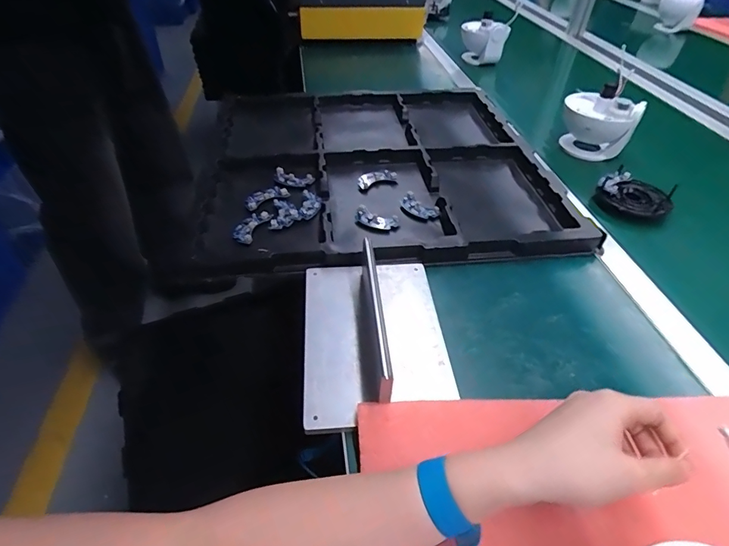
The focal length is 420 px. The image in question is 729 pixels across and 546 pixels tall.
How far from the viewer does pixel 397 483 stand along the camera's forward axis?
0.28 meters

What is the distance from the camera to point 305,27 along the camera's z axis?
1041 mm

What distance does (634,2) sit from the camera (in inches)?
65.65

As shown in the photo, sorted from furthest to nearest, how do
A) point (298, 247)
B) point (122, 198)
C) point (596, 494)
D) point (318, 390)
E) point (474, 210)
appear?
point (122, 198) > point (474, 210) > point (298, 247) > point (318, 390) > point (596, 494)

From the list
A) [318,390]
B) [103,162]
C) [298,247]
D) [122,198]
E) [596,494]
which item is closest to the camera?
[596,494]

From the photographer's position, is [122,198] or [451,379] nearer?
[451,379]

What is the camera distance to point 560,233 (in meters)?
0.53

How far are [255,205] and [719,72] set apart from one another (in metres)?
1.66

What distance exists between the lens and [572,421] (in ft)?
0.92

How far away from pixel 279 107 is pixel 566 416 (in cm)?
72.5

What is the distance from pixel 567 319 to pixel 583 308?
0.03 meters

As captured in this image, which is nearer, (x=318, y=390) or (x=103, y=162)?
(x=318, y=390)

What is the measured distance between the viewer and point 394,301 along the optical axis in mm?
468

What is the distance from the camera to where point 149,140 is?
1.04 metres

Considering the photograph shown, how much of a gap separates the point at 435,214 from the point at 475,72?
703 millimetres

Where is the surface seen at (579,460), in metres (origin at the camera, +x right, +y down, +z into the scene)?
(0.133, 0.116, 0.261)

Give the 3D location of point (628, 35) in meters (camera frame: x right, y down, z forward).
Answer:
(1.079, -0.971, 1.727)

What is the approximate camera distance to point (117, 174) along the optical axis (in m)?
0.93

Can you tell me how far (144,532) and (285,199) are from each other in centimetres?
44.3

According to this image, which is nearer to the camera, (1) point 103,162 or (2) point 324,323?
(2) point 324,323

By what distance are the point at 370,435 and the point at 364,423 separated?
0.035 ft

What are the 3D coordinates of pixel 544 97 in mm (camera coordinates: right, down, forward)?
(609, -595, 1426)

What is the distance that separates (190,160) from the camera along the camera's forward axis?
3.694 feet
